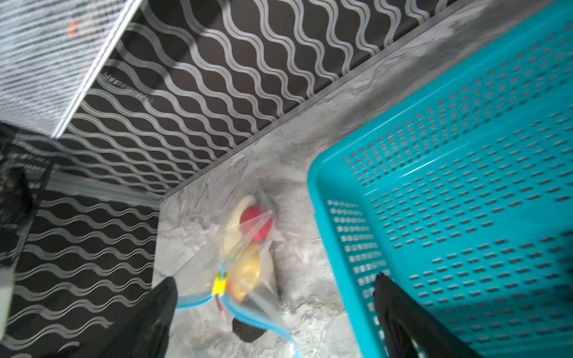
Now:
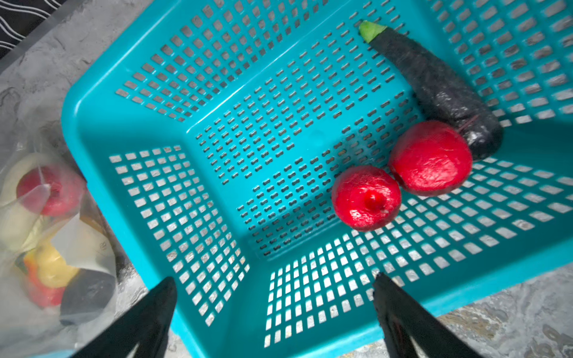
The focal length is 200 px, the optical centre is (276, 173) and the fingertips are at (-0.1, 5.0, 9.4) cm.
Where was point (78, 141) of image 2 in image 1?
[314, 184]
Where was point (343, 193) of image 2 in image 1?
out of view
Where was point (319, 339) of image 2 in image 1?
out of view
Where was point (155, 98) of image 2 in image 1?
[360, 165]
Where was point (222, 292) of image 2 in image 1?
out of view
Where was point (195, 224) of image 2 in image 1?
[371, 277]
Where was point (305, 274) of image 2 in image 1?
out of view
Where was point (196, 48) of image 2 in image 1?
[407, 133]
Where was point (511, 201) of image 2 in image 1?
out of view
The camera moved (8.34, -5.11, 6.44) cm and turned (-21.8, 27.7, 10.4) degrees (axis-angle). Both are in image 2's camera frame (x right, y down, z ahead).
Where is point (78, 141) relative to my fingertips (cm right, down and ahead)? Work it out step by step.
Same point in image 1: (314, 184)
Lens distortion: small
With the camera's turn undone = (314, 184) rotated by (21.8, -27.7, -10.4) degrees = (208, 105)
Shift in x = 208 - 78 = 130 px
Pixels from centre = 208 - 276 = -68 px
Depth = (focal length · move right - pixels from centre · move ahead) / shift = (200 · 8.34 - (-68) · 6.44) / 130 = (1668 - (-437.92)) / 130 = 2105.92 / 130 = 16.2 cm
Right of the camera ≈ -16.1 cm
Down from the camera ≈ -2.4 cm
From the fingertips = (right, down, depth) - fingertips = (-16.1, -2.4, 16.2) - (-0.1, 5.0, 9.4) = (-16.0, -7.4, 6.8) cm
Would closing now pinch that exact spot? no
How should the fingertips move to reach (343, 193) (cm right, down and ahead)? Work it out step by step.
Same point in image 1: out of view, so can't triangulate
Depth by eye ≈ 18.4 cm
Right of the camera = (x - centre x) · depth / focal length = (343 - 276) · 18.4 / 200 = 6.2 cm
Down from the camera = (y - centre y) · depth / focal length = (193 - 173) · 18.4 / 200 = 1.8 cm
From the fingertips = (right, down, depth) - fingertips = (6.2, 1.8, 18.4) - (-0.1, 5.0, 9.4) = (6.3, -3.2, 9.0) cm
Would closing now pinch that exact spot? no
